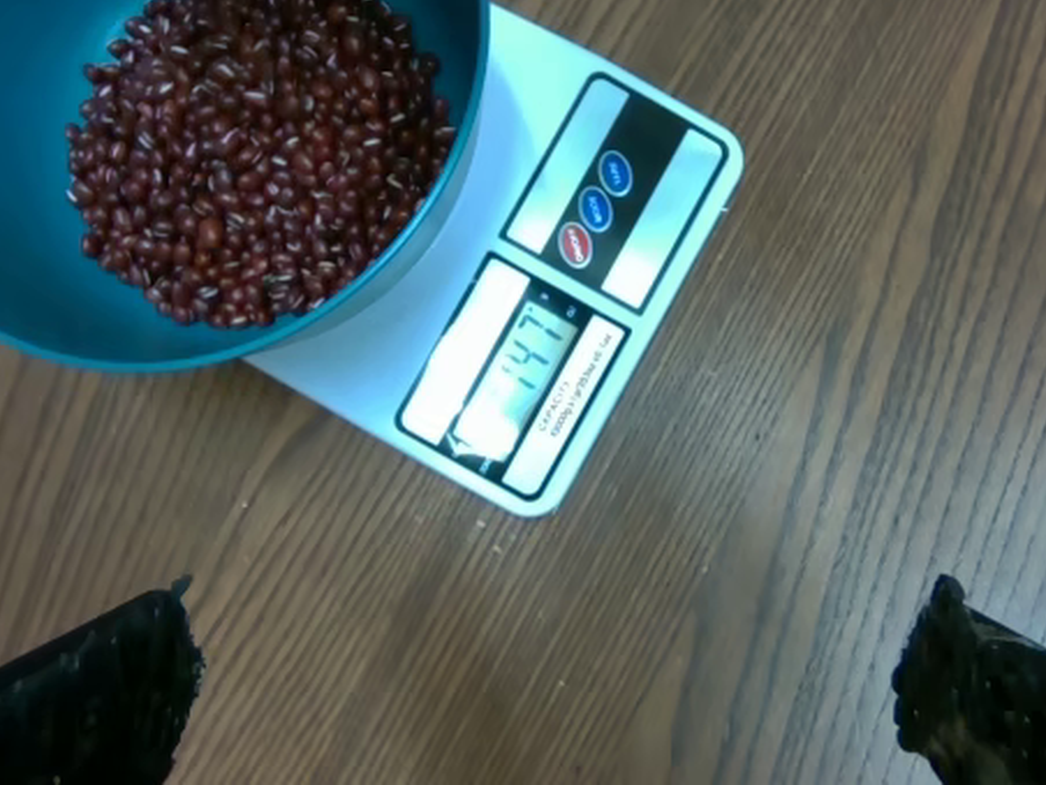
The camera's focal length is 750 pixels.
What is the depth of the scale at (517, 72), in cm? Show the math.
Real size ≈ 15.2 cm
Opposite edges: (396, 446), (612, 63)
Size in the image = √((612 - 396)² + (446 - 63)²) = 440 px
Distance = focal length × real size / size in the image = 750 × 15.2 / 440 = 25.9 cm
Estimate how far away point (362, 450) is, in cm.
26.9
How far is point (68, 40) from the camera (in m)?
0.236
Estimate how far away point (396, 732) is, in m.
0.258
